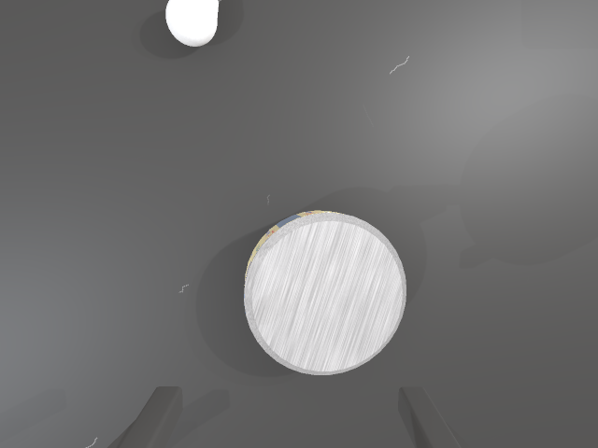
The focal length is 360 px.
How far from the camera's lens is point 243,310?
0.685ft

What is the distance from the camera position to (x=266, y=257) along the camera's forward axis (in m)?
0.173

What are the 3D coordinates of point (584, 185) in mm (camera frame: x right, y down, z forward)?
(186, -25, 232)

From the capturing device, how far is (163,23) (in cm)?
19.1

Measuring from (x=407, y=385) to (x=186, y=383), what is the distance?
0.136 meters

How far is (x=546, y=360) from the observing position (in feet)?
0.782

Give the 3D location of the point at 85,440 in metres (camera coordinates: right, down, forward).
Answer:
(-0.121, 0.123, 0.202)

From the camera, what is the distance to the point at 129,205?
0.196m

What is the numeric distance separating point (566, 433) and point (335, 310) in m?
0.204

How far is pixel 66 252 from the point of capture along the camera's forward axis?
0.193 meters

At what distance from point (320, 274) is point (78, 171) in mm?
140

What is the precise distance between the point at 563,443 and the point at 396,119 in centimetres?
25.0

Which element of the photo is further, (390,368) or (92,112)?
(390,368)

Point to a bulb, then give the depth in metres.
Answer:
[192, 21], 0.171 metres

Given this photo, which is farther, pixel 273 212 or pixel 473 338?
pixel 473 338

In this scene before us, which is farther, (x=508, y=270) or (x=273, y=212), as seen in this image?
(x=508, y=270)

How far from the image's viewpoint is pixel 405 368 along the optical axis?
225 mm

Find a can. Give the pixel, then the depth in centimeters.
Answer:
[323,292], 17.8 centimeters

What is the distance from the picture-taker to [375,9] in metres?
0.206
